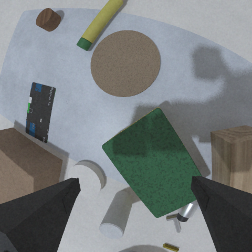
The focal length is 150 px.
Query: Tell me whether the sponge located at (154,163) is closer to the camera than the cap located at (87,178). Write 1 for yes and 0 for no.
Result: 1
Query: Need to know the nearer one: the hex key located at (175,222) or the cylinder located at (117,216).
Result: the cylinder
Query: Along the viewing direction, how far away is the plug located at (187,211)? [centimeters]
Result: 15.6 cm
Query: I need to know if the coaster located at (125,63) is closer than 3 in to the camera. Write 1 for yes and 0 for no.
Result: 0
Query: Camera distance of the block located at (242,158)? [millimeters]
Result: 103 mm
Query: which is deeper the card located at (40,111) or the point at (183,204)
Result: the card located at (40,111)
